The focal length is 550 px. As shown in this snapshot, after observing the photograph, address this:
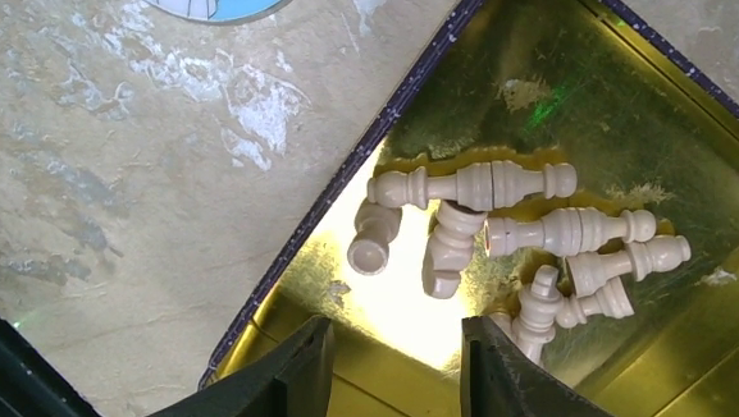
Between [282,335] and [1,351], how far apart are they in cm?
12.6

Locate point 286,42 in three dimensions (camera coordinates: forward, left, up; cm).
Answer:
(18.6, 2.6, 5.4)

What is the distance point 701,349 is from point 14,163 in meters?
0.27

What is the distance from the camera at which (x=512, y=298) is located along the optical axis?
20.7 centimetres

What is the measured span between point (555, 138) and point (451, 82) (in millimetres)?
40

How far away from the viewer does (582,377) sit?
0.22 m

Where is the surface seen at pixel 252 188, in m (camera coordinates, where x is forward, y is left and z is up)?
(0.209, 0.042, 0.007)

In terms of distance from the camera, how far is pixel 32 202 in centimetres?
22.3

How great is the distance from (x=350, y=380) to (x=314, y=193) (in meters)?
0.08

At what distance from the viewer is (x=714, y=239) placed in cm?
18.7

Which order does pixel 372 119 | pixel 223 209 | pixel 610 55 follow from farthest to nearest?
pixel 223 209 → pixel 372 119 → pixel 610 55

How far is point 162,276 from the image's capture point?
0.23m

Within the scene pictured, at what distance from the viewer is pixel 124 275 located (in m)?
0.23

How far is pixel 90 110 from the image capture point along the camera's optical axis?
8.08 inches

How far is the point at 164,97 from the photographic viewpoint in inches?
7.86

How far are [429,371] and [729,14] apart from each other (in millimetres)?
168

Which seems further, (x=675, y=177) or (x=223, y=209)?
(x=223, y=209)

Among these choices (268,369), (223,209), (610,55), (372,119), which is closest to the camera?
(268,369)

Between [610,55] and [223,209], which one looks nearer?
[610,55]

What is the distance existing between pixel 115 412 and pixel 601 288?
22.2cm

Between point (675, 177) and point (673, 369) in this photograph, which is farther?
point (673, 369)

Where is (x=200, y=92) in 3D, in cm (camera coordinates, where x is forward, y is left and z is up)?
(19.7, 5.7, 3.9)

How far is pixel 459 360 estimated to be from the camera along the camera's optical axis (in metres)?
0.22
